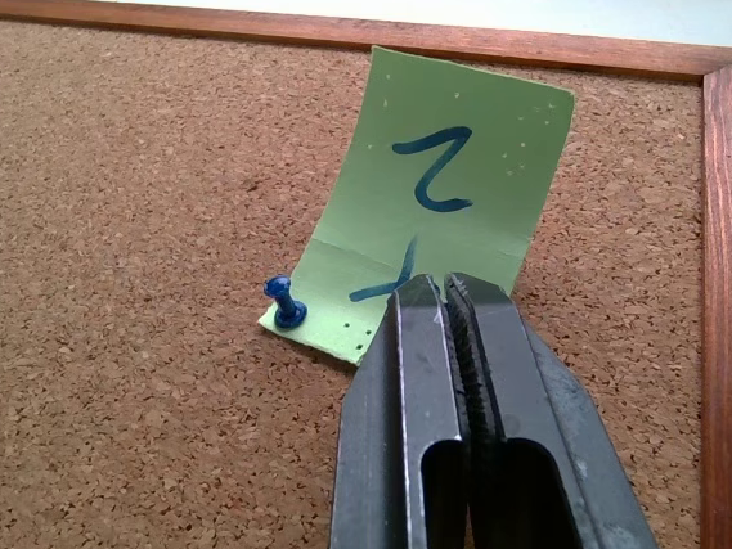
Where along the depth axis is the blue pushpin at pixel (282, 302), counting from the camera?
That's 4.5 inches.
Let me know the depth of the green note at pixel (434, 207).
4.6 inches from the camera.
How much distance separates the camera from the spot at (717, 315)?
The spot at (717, 315) sits about 4.2 inches away.
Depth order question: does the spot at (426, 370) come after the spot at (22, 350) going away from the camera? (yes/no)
No.
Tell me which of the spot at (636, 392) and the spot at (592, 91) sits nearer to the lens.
The spot at (636, 392), by the look of it.
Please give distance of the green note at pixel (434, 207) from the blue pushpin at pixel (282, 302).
Looks like 1.6 inches.
